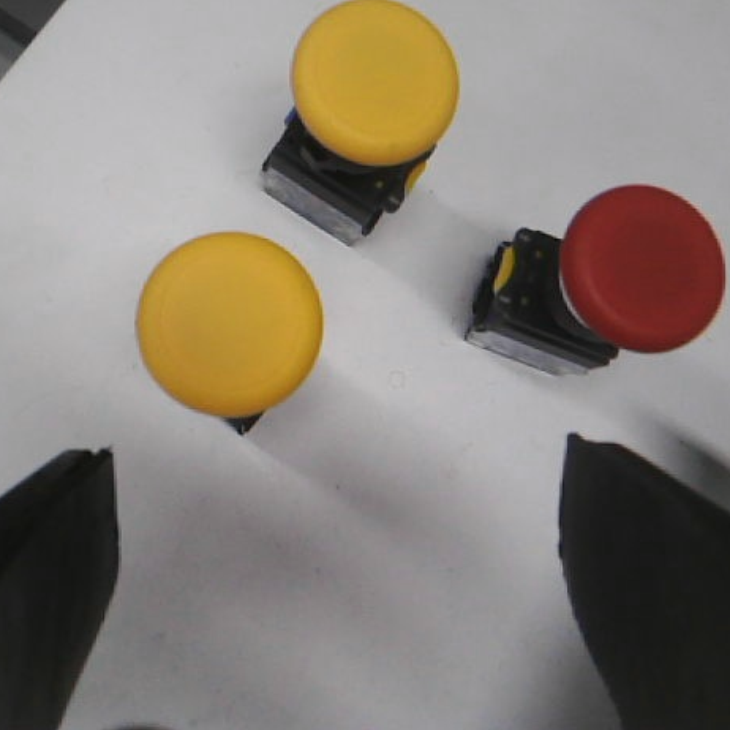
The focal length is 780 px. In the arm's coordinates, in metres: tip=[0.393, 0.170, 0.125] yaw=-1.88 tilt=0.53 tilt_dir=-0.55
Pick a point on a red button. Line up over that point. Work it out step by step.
Red button: at (643, 272)
Spot straight below the gripper: (268, 490)
Error right in the image ≈ 0.074 m
Error up in the image ≈ 0.055 m
Image right, in the arm's axes = (cos(yaw), sin(yaw)) = (cos(-1.88), sin(-1.88)) = (-0.304, -0.953)
Image up, in the arm's axes = (-sin(yaw), cos(yaw)) = (0.953, -0.304)
Move = error right × image right + error up × image up = 0.074 × (-0.304, -0.953) + 0.055 × (0.953, -0.304) = (0.030, -0.087) m
Goal = tip + move = (0.393, 0.170) + (0.030, -0.087) = (0.423, 0.083) m
Distance to move = √(0.030² + (-0.087)²) = 0.092 m
Lined up before moving (within 0.02 m)? 0.092 ≥ 0.02, so no
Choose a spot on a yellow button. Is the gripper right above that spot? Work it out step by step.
Yellow button: at (229, 316)
Spot straight below the gripper: (268, 490)
Error right in the image ≈ -0.017 m
Error up in the image ≈ 0.040 m
Image right, in the arm's axes = (cos(yaw), sin(yaw)) = (cos(-1.88), sin(-1.88)) = (-0.304, -0.953)
Image up, in the arm's axes = (-sin(yaw), cos(yaw)) = (0.953, -0.304)
Move = error right × image right + error up × image up = -0.017 × (-0.304, -0.953) + 0.040 × (0.953, -0.304) = (0.043, 0.004) m
Goal = tip + move = (0.393, 0.170) + (0.043, 0.004) = (0.436, 0.174) m
Distance to move = √(0.043² + 0.004²) = 0.043 m
Lined up (within 0.02 m)? 0.043 ≥ 0.02, so no
